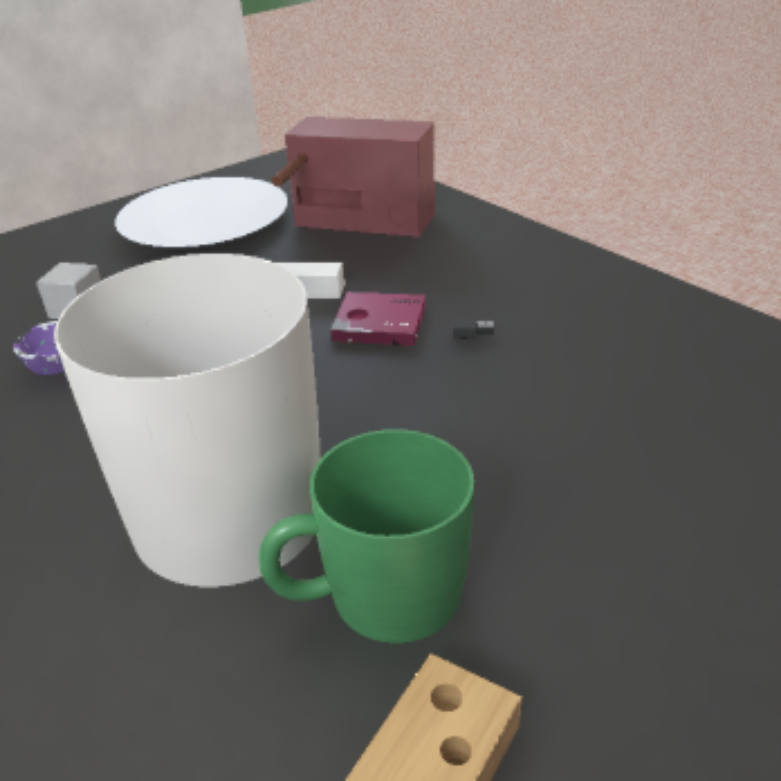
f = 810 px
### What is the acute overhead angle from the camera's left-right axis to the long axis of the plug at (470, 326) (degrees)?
2 degrees

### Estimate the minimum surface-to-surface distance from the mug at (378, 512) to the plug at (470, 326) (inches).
8.2 inches

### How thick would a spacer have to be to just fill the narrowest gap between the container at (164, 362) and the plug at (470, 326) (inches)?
6.8 inches

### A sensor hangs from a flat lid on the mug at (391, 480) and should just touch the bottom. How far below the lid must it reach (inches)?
2.8 inches

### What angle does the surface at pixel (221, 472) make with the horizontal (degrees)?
88 degrees

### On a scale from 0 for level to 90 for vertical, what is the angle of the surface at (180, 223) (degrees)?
0 degrees

